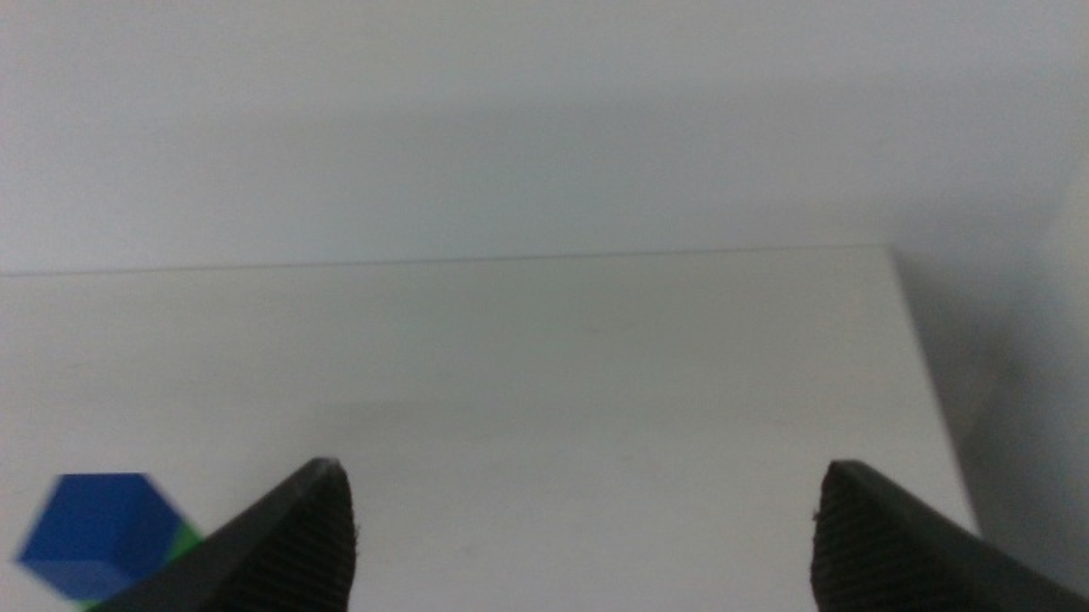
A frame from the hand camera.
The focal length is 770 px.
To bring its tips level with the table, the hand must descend 384 mm.
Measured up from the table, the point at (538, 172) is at 101 mm.
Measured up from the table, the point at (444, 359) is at 0 mm.
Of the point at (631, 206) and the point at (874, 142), the point at (631, 206) is lower.
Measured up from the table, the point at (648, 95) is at 169 mm.
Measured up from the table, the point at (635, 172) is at 96 mm.
